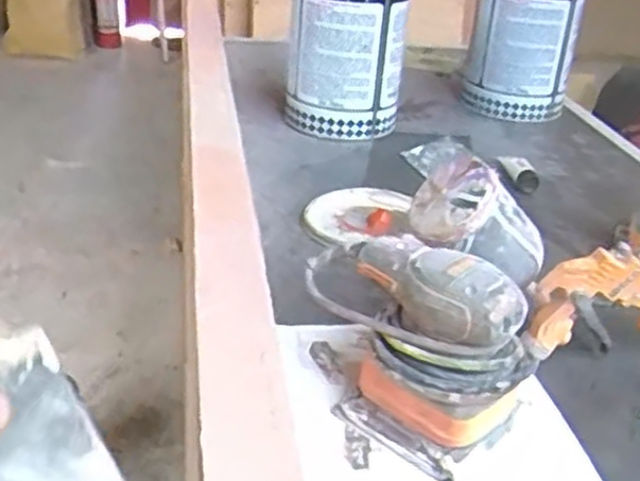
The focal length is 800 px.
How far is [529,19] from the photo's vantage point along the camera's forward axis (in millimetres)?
1107

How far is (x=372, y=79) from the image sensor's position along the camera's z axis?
3.406ft

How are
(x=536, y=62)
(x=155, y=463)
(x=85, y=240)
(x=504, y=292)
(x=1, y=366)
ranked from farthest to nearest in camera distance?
(x=85, y=240), (x=155, y=463), (x=536, y=62), (x=504, y=292), (x=1, y=366)

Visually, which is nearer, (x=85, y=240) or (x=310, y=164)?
(x=310, y=164)

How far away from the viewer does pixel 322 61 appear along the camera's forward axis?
3.428 ft

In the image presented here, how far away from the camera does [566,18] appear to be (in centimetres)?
108.8

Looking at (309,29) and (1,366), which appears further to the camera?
(309,29)

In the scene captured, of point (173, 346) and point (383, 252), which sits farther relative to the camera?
point (173, 346)

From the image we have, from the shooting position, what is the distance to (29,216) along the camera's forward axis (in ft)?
7.452

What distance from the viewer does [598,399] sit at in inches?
25.32

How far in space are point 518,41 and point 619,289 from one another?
0.604 metres

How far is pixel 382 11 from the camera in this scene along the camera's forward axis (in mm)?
1017

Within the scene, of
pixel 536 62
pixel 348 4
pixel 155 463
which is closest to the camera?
pixel 348 4

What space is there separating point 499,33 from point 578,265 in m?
0.611

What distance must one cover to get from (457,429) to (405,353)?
0.202 ft

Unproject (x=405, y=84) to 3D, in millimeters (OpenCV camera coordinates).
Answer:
(140, -254, 1300)

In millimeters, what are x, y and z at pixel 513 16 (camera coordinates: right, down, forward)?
(270, -313, 1113)

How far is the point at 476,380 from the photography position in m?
0.531

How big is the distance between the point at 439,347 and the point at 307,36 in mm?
612

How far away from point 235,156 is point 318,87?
358 millimetres

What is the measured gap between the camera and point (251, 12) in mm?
1873

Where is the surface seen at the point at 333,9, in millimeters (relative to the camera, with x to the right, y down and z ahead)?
(17, -292, 1007)

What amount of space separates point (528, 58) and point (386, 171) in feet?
1.085
